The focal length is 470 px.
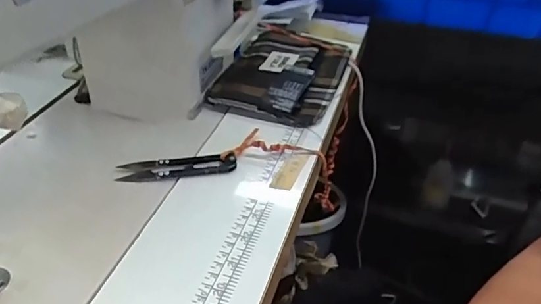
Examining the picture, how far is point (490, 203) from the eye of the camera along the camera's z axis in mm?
1093

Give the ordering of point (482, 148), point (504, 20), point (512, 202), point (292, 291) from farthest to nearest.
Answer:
point (482, 148)
point (512, 202)
point (504, 20)
point (292, 291)

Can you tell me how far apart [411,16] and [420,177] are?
1.805ft

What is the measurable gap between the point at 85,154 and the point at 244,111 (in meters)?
0.161

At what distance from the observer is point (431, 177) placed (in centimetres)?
110.8

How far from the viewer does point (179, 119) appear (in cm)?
47.6

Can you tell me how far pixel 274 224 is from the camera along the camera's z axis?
37.2cm

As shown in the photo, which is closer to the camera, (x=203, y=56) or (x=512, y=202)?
(x=203, y=56)

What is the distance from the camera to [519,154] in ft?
3.971

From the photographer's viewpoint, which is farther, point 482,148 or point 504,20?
point 482,148

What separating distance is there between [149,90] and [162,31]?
2.51 inches

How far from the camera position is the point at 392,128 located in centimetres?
133.6

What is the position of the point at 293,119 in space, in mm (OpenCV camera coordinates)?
(23, -33, 472)

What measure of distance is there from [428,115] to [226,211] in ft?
3.328

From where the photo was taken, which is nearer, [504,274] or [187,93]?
[504,274]

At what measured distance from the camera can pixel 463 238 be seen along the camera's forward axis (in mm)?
1094

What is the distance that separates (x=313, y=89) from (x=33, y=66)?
338mm

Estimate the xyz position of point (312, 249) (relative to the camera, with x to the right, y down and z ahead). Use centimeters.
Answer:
(5.0, 11.6, 55.7)

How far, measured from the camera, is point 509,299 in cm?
32.9

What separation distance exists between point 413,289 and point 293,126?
89.1 cm

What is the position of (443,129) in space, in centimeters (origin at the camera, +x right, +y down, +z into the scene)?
(51.3, -6.5, 137.6)

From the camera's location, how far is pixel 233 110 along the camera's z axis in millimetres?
482

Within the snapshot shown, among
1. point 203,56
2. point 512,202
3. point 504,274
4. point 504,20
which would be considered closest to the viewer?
point 504,274
